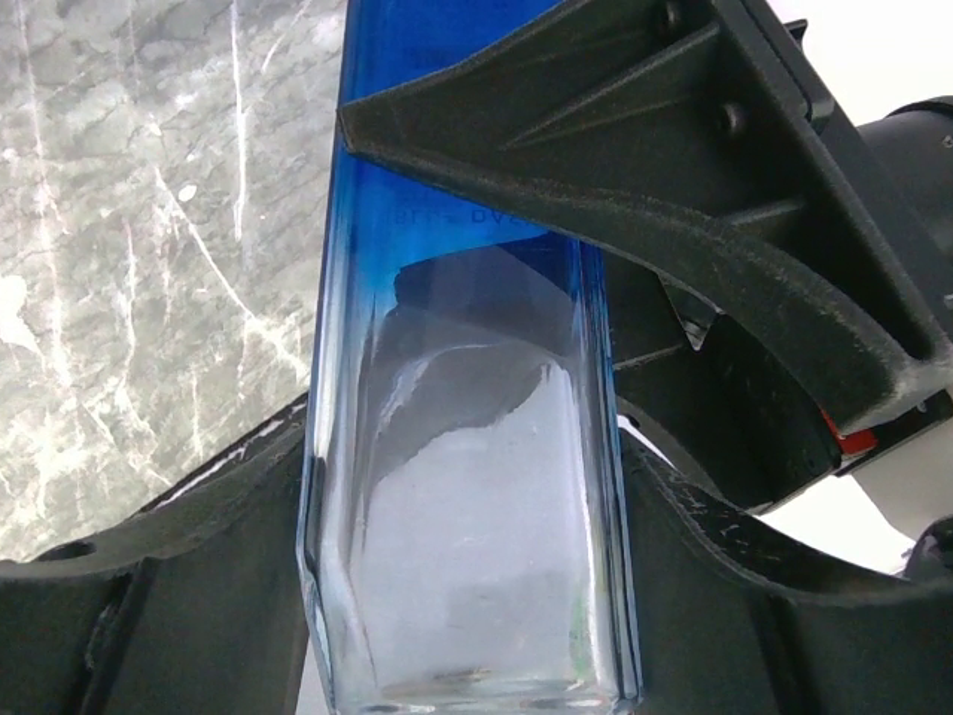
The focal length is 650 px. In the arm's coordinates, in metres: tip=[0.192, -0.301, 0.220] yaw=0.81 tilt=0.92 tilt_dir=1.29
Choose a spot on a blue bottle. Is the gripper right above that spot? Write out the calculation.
Blue bottle: pixel (463, 559)
Where the gripper would land: (111, 241)
Offset right in the picture ≈ -0.031 m (measured in the arm's xy plane; from this camera angle, the point appears right of the landing spot)
Offset up in the picture ≈ 0.004 m
Picture right, in the arm's axes = (cos(yaw), sin(yaw)) = (cos(0.81), sin(0.81)) = (0.689, 0.724)
Picture up, in the arm's axes = (-sin(yaw), cos(yaw)) = (-0.724, 0.689)
Move = offset right * picture right + offset up * picture up = -0.031 * (0.689, 0.724) + 0.004 * (-0.724, 0.689) = (-0.024, -0.020) m
Target = tip + move = (0.192, -0.301) + (-0.024, -0.020) = (0.168, -0.321) m
Length of the move = sqrt((-0.024)^2 + (-0.020)^2) = 0.031 m
Lined up (within 0.02 m)? 0.031 >= 0.02, so no
